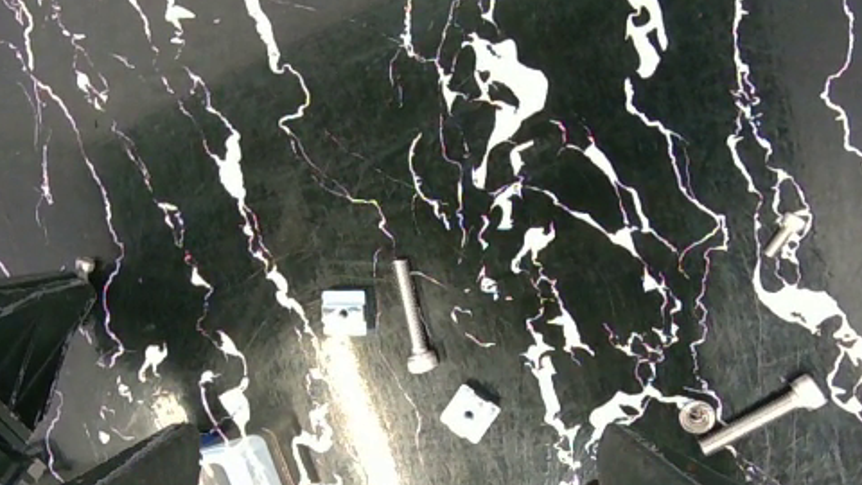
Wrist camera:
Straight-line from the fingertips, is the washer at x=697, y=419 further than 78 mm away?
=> Yes
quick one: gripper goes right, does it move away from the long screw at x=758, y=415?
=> No
